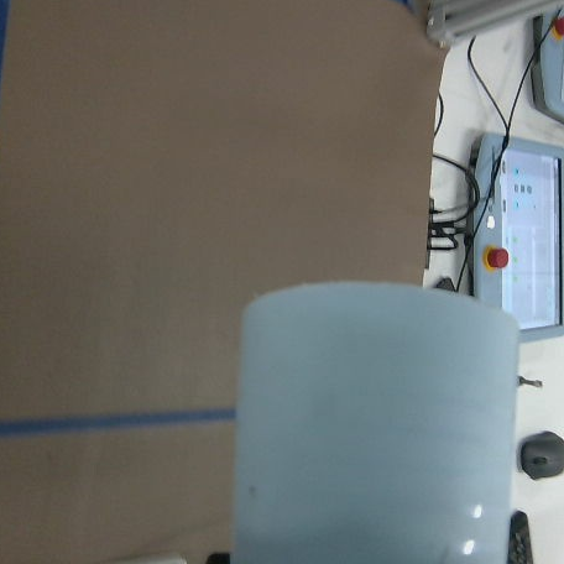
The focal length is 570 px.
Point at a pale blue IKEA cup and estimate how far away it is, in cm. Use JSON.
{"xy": [377, 387], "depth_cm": 10.3}
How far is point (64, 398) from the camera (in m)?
0.369
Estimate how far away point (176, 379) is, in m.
0.416
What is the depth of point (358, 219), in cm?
52.4
